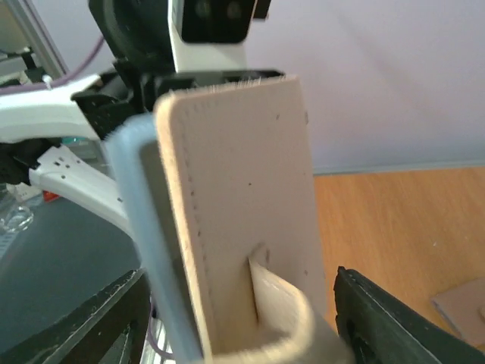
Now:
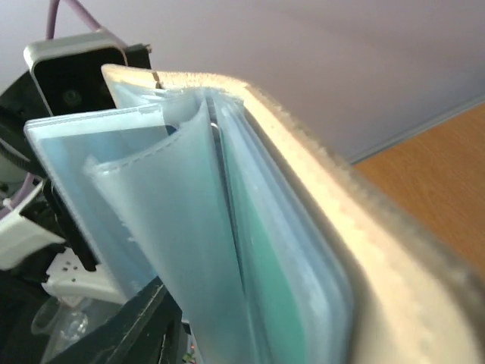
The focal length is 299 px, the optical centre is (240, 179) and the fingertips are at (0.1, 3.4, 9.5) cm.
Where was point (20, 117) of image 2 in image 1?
[136, 7]
